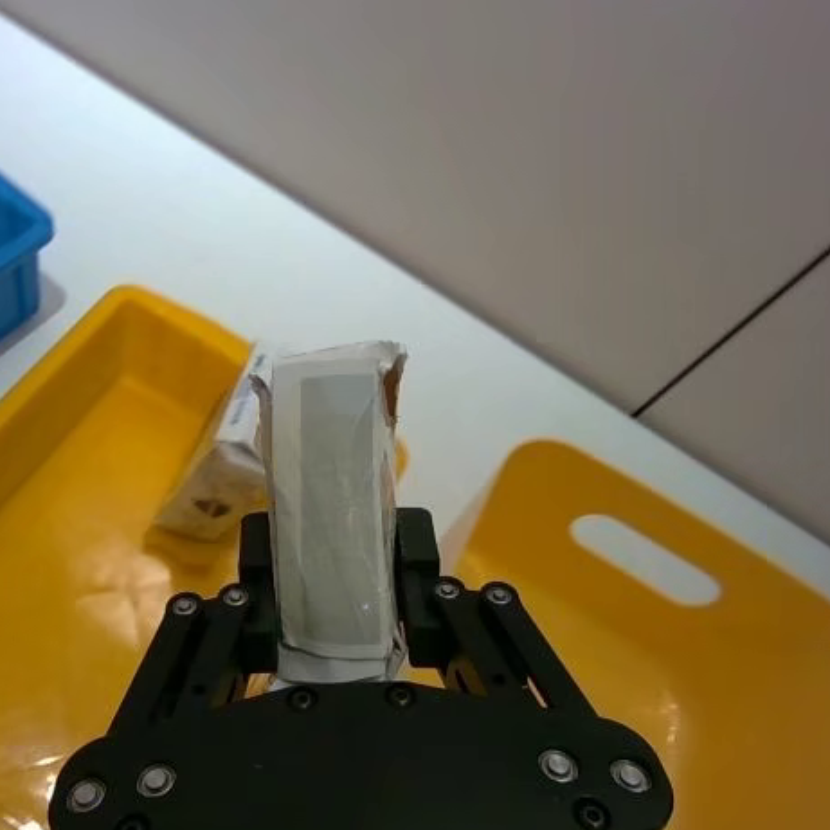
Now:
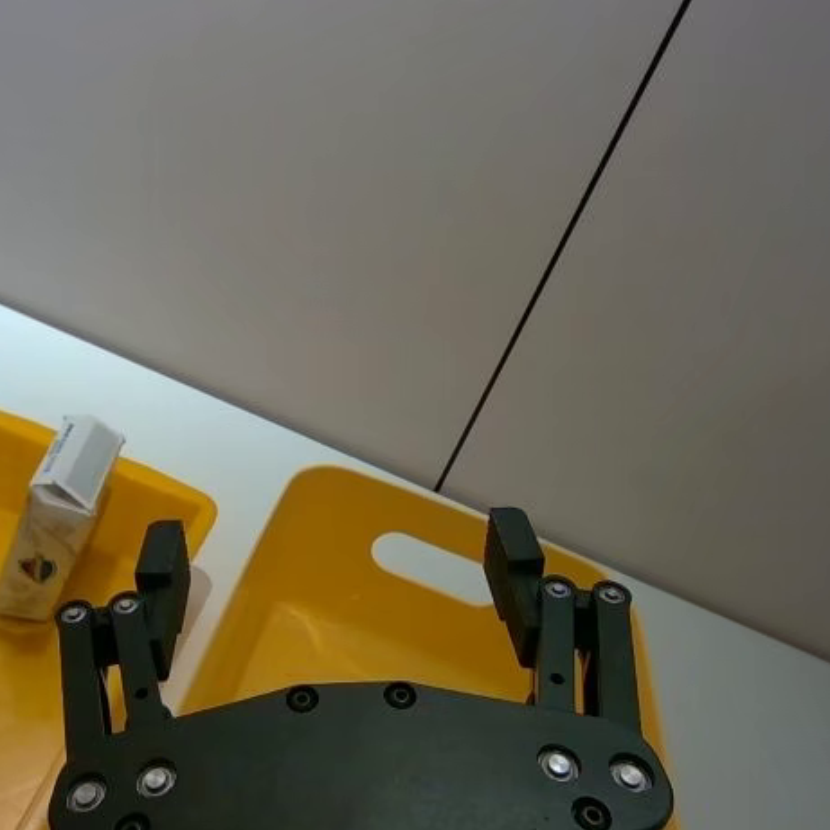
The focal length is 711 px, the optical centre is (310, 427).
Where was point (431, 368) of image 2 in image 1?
[678, 286]
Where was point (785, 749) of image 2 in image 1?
out of view
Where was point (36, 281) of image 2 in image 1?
[218, 104]
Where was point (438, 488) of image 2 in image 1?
[640, 412]
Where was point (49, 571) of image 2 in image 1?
[224, 511]
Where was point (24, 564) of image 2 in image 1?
[198, 502]
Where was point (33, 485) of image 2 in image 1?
[219, 439]
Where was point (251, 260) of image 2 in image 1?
[483, 118]
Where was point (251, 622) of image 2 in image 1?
hidden
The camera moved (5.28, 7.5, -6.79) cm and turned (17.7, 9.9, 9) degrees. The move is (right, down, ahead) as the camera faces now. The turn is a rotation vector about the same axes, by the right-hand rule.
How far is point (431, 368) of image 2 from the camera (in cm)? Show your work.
Match in image 1: (678, 286)
Lens distortion: small
Without the rotation = (678, 286) rotated by (-17.7, -9.9, -9) degrees = (520, 468)
Disparity in y = 468 − 368 = 100 px
Pixels from centre = 468 − 427 = 41 px
Depth = (focal length × move down − pixels from centre × move ahead) ÷ disparity = (711 × 7.5 − 41 × (-6.79)) ÷ 100 = (5332.5 − (-278.39)) ÷ 100 = 5610.89 ÷ 100 = 56.1 cm
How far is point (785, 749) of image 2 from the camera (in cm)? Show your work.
Match in image 1: out of view, so can't triangulate
Depth by eye ≈ 50.6 cm
